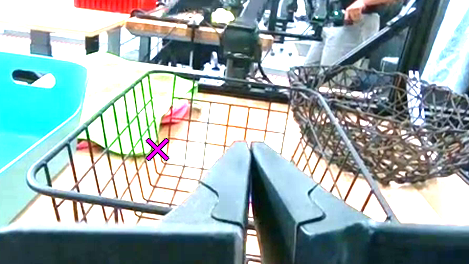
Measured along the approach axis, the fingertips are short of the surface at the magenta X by 0.341m.
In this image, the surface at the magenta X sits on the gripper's left.
